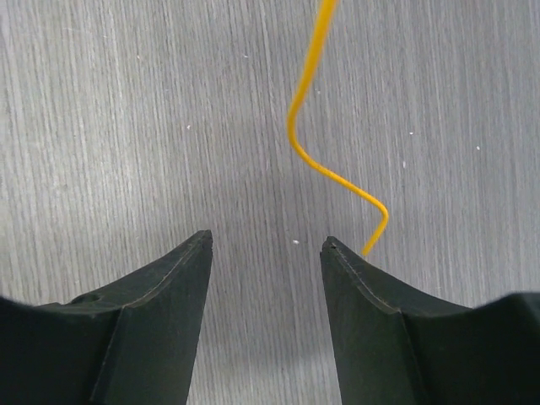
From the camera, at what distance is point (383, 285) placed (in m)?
0.089

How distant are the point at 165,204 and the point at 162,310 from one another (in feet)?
0.343

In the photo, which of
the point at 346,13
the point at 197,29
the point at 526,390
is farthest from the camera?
the point at 346,13

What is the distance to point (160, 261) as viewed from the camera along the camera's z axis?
108 millimetres

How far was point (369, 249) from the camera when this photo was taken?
0.213m

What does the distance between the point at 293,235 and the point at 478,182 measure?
0.480 ft

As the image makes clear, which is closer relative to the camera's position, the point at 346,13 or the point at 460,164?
the point at 346,13

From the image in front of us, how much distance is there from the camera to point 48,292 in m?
0.167

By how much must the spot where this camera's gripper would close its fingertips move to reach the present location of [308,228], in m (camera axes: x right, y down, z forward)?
(0.026, -0.002, 0.055)

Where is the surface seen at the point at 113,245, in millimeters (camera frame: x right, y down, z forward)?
(-84, 23, 175)

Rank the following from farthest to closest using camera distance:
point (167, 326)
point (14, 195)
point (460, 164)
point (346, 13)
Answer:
1. point (460, 164)
2. point (346, 13)
3. point (14, 195)
4. point (167, 326)

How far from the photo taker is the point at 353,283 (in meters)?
0.094

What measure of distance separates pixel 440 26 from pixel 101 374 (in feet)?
0.886

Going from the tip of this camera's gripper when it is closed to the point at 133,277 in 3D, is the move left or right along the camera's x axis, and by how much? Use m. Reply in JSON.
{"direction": "left", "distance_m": 0.036}

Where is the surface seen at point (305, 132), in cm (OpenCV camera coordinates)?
(2.1, -4.3, 20.2)

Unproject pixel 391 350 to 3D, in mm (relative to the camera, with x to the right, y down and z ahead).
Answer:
(24, 30, 66)

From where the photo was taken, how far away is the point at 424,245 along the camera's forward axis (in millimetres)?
227

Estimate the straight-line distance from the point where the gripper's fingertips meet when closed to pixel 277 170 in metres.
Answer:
0.061

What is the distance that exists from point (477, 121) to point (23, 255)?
296mm

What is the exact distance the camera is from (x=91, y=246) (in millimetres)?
172

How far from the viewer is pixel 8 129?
0.161 m

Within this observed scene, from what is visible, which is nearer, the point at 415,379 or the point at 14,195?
the point at 415,379

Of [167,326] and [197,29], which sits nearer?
[167,326]

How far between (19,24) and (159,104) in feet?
0.241

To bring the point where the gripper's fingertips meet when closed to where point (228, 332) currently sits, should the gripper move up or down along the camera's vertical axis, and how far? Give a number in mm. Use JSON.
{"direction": "down", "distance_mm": 58}

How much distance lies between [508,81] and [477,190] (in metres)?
0.085

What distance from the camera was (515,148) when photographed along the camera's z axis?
246mm
